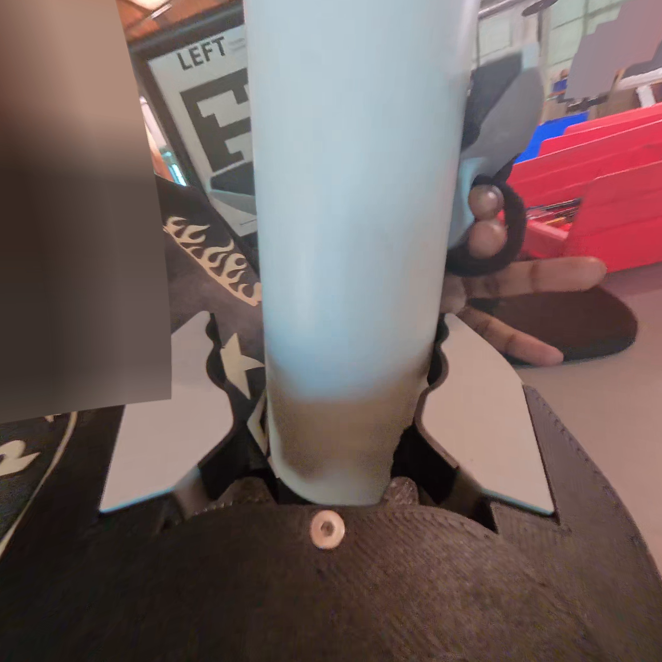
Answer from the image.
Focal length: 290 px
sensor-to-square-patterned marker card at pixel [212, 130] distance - 17.8 inches
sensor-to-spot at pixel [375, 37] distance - 2.7 inches
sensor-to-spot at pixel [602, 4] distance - 160.9 inches
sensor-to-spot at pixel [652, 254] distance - 11.7 inches
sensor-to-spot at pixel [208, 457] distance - 2.5 inches
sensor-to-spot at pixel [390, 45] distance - 2.7 inches
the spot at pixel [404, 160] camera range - 3.0 inches
